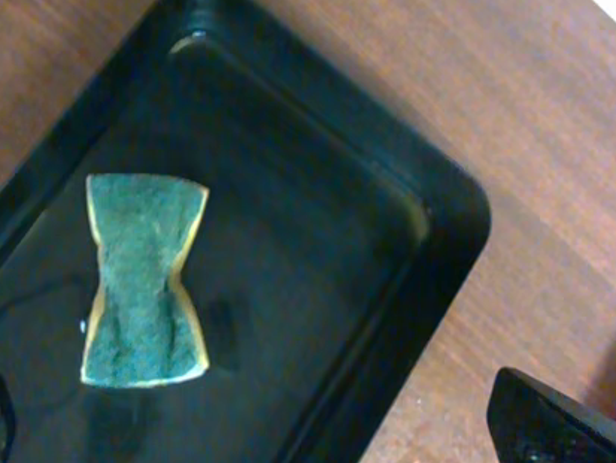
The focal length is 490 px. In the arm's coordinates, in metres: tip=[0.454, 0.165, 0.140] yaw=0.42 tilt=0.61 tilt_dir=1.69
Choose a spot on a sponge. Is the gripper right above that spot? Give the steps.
Sponge: at (145, 351)
Going straight down, the gripper lands at: (196, 336)
Offset right in the image ≈ -0.022 m
Offset up in the image ≈ -0.007 m
Image right, in the arm's axes = (cos(yaw), sin(yaw)) = (cos(0.42), sin(0.42)) = (0.913, 0.408)
Image up, in the arm's axes = (-sin(yaw), cos(yaw)) = (-0.408, 0.913)
Move = offset right * image right + offset up * image up = -0.022 * (0.913, 0.408) + (-0.007) * (-0.408, 0.913) = (-0.017, -0.015) m
Goal = tip + move = (0.454, 0.165) + (-0.017, -0.015) = (0.437, 0.150) m
Distance to move = sqrt((-0.017)^2 + (-0.015)^2) = 0.023 m
Lined up (within 0.02 m)? 0.023 >= 0.02, so no
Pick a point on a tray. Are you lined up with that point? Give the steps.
Tray: at (345, 232)
Going straight down, the gripper lands at: (196, 336)
Offset right in the image ≈ 0.081 m
Offset up in the image ≈ 0.051 m
Image right, in the arm's axes = (cos(yaw), sin(yaw)) = (cos(0.42), sin(0.42)) = (0.913, 0.408)
Image up, in the arm's axes = (-sin(yaw), cos(yaw)) = (-0.408, 0.913)
Move = offset right * image right + offset up * image up = 0.081 * (0.913, 0.408) + 0.051 * (-0.408, 0.913) = (0.053, 0.080) m
Goal = tip + move = (0.454, 0.165) + (0.053, 0.080) = (0.507, 0.245) m
Distance to move = sqrt(0.053^2 + 0.080^2) = 0.096 m
Lined up (within 0.02 m)? 0.096 >= 0.02, so no
